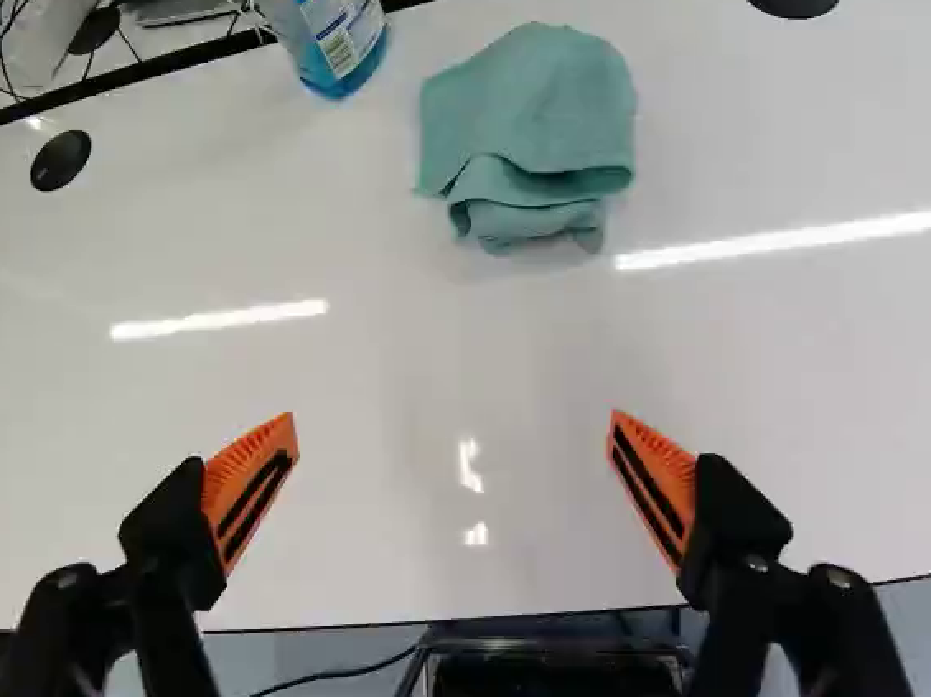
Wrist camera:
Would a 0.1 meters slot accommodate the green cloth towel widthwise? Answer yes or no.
no
